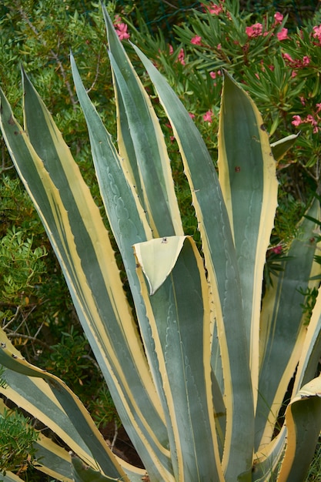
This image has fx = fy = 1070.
> How far away does the pink flower cluster at (259, 28) sit from the point where this was shot?
A) 11.6 feet
B) 23.9 feet
A)
> please estimate depth for the curved agave leaf at (216, 276)
A) 6.3 feet
B) 18.2 feet
C) 8.9 feet
D) 12.7 feet
C)
> the spot at pixel (222, 333) further from lens than the spot at pixel (272, 97)
A) No
B) Yes
A)
> Camera-to-spot at pixel (95, 235) range?
A) 20.8 feet
B) 9.9 feet
C) 4.7 feet
B)
> the spot at pixel (106, 364) further than 5 feet from cam
A) No
B) Yes
B)
> How far are the pink flower cluster at (259, 28) and the curved agave leaf at (216, 276) from each other?
A) 14.7 feet
B) 29.3 feet
C) 3.7 feet
D) 7.4 feet
C)
